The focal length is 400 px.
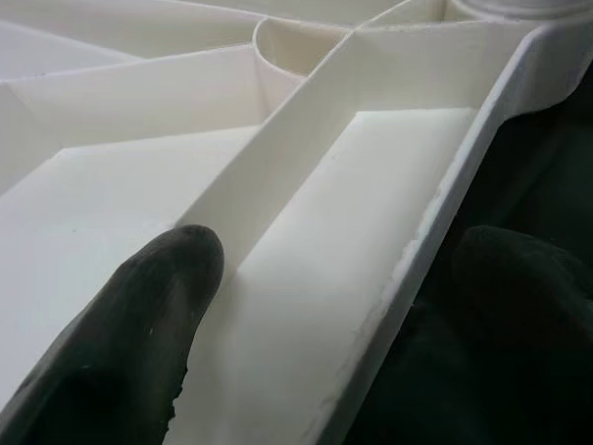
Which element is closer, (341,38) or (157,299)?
(157,299)

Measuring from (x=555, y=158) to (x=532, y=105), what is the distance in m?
0.03

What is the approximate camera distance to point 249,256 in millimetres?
134

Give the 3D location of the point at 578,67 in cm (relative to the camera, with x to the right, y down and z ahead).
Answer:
(10.6, -5.9, 14.8)

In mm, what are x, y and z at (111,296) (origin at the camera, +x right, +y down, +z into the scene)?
(-30, 12, 65)

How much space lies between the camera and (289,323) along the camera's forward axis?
111mm

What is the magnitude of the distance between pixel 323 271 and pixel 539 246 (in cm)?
6.0

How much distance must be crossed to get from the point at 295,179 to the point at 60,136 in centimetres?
16.4

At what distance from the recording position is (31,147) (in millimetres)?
237

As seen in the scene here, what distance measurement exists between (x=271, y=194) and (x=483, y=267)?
0.08m

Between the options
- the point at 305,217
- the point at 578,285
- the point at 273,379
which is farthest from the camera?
the point at 305,217

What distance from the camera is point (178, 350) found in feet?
0.24

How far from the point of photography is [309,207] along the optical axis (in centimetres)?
14.5

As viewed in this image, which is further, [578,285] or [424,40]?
[424,40]

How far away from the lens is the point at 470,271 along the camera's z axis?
0.297 feet

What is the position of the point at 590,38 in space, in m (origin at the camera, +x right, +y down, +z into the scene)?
(0.106, -0.066, 0.141)

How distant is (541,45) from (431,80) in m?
0.04

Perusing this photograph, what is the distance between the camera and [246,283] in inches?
4.95

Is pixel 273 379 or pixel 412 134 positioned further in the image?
pixel 412 134

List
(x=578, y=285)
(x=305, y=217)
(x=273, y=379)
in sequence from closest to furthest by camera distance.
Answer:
(x=578, y=285), (x=273, y=379), (x=305, y=217)

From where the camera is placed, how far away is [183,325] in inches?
3.05

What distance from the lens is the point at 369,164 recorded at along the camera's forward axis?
0.15 metres

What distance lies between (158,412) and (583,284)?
75mm
